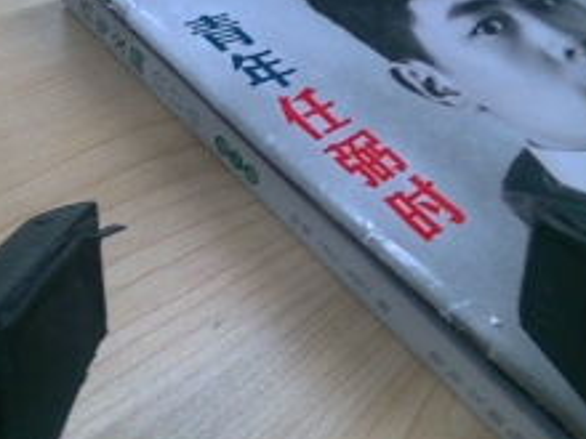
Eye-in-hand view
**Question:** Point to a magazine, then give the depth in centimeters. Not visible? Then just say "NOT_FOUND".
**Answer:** 432,43, 19.1 centimeters

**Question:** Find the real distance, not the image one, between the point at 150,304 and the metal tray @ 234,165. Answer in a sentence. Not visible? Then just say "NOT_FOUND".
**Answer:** NOT_FOUND

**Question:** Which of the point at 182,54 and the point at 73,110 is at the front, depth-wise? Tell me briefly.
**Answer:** Going with the point at 182,54.

